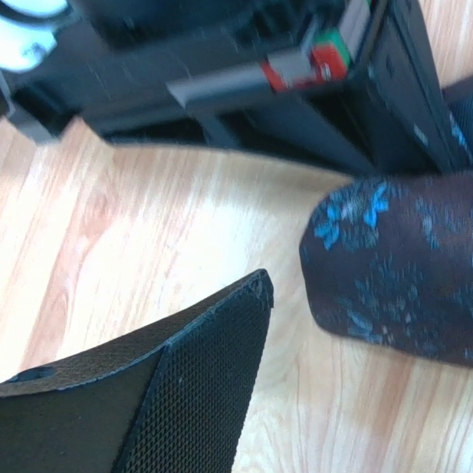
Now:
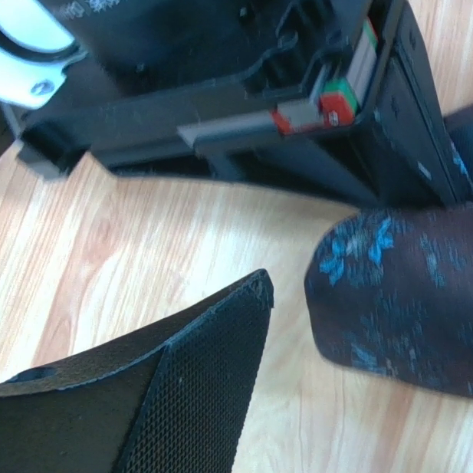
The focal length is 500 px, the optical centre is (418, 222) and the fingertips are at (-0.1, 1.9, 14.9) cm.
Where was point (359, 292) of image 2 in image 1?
[354, 256]
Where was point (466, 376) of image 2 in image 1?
[463, 341]
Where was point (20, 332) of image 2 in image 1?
[17, 306]
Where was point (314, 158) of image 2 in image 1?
[309, 122]
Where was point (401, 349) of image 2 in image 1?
[397, 315]
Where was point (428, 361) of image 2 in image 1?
[425, 327]
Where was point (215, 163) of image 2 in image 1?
[208, 127]
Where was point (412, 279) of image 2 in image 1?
[407, 241]
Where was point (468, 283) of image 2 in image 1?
[463, 244]
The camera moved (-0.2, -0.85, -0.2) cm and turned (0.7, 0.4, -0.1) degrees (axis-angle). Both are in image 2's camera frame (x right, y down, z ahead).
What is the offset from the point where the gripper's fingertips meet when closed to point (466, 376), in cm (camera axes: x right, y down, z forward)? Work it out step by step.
In image 1: (463, 341)
Lens distortion: small
With the camera's turn undone = (463, 341) rotated by (-0.7, -0.4, 0.1) degrees = (459, 347)
Disparity in y = 347 - 376 = -29 px
Pixels from centre = 347 - 222 = 125 px
Depth = (focal length × move down - pixels from centre × move ahead) / disparity = (500 × (-0.85) - 125 × (-0.2)) / (-29) = (-425 - (-25)) / (-29) = -400 / (-29) = 13.8 cm
Right of the camera = (x - centre x) × depth / focal length = (466 - 418) × 13.8 / 500 = 1.3 cm
Down from the camera = (y - centre y) × depth / focal length = (376 - 222) × 13.8 / 500 = 4.3 cm
From the fingertips = (right, down, depth) - fingertips = (1.3, 4.3, 13.8) - (-0.1, 1.9, 14.9) = (1.4, 2.4, -1.1) cm
Would the fingertips close on that exact spot? maybe
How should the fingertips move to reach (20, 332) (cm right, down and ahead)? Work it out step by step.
In image 1: (17, 306)
Lens distortion: small
With the camera's turn undone = (17, 306) rotated by (-0.7, -0.4, 0.1) degrees = (10, 312)
Disparity in y = 312 - 332 = -20 px
Pixels from centre = 312 - 222 = 90 px
Depth = (focal length × move down - pixels from centre × move ahead) / disparity = (500 × (-0.85) - 90 × (-0.2)) / (-20) = (-425 - (-18)) / (-20) = -407 / (-20) = 20.4 cm
Right of the camera ≈ -16.5 cm
Down from the camera ≈ 4.5 cm
From the fingertips = (right, down, depth) - fingertips = (-16.5, 4.5, 20.4) - (-0.1, 1.9, 14.9) = (-16.4, 2.6, 5.5) cm
Would the fingertips close on that exact spot? no
